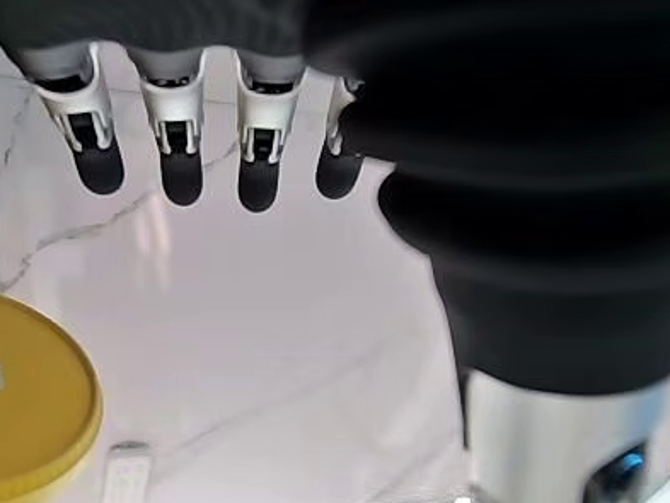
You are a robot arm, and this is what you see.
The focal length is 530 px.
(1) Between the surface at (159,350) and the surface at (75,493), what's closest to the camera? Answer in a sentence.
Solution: That would be the surface at (159,350).
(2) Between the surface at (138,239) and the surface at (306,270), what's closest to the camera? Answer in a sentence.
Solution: That would be the surface at (138,239).
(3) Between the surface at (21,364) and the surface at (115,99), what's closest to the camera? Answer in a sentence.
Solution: That would be the surface at (21,364).
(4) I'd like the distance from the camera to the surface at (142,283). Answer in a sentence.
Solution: The camera is 65.6 centimeters from the surface at (142,283).
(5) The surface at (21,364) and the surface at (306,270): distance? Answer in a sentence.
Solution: I get 43.0 centimeters.
